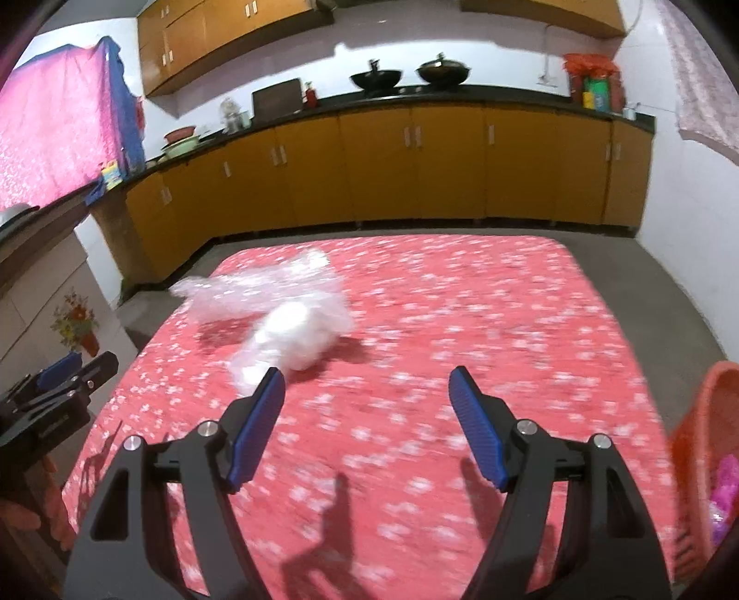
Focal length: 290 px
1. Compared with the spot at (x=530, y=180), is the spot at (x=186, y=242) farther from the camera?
Yes.
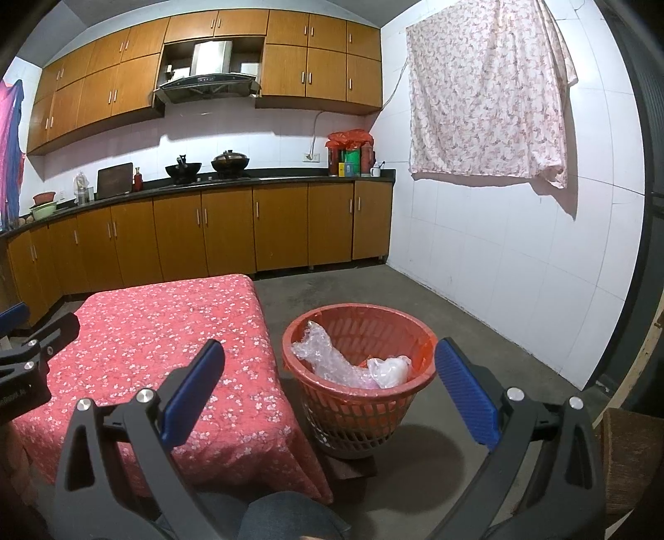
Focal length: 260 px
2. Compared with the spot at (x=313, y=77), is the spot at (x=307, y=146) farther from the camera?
Yes.
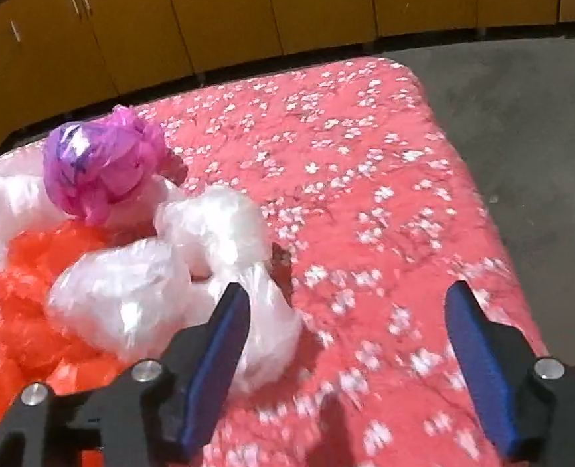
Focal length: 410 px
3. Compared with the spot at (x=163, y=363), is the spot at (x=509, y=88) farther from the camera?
Yes.
